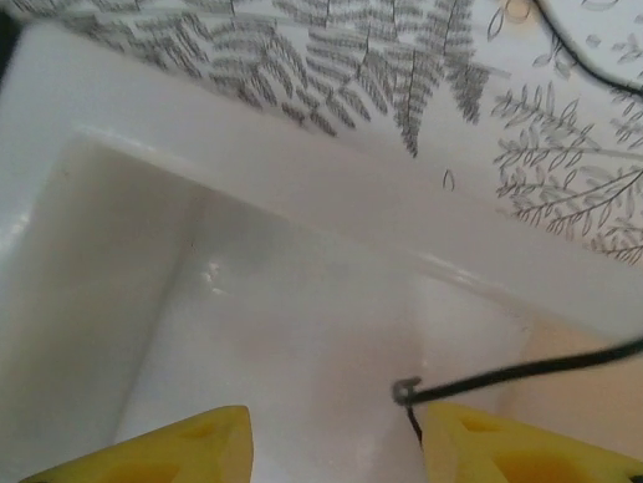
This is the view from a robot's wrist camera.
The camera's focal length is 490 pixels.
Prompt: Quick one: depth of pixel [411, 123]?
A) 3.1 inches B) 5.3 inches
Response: B

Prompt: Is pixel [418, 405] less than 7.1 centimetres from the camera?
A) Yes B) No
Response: B

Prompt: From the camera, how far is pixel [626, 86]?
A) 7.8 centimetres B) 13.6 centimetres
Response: B

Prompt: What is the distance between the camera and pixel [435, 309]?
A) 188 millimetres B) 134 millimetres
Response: B

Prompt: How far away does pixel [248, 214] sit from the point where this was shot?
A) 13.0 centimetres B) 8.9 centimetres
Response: A

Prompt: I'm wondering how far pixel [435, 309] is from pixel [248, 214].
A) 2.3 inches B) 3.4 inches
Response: A

